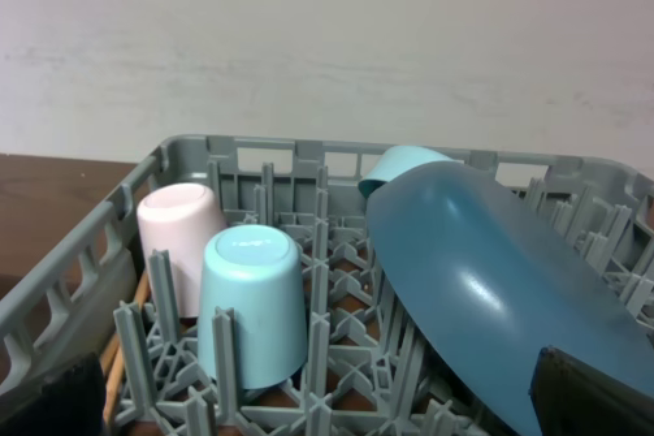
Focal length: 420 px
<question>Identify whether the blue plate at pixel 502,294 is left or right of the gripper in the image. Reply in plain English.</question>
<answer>Right, that's it.</answer>
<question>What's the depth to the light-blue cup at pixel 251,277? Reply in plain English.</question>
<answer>Approximately 9 inches.</answer>
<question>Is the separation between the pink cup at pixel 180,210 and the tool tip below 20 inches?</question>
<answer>Yes</answer>
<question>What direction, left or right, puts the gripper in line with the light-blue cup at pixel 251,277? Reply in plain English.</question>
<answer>Left, I think.</answer>
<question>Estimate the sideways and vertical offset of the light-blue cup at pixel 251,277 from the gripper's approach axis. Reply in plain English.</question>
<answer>It's 1 inch left and 2 inches down in the gripper's frame.</answer>
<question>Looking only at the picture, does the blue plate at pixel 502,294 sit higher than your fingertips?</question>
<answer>Yes.</answer>
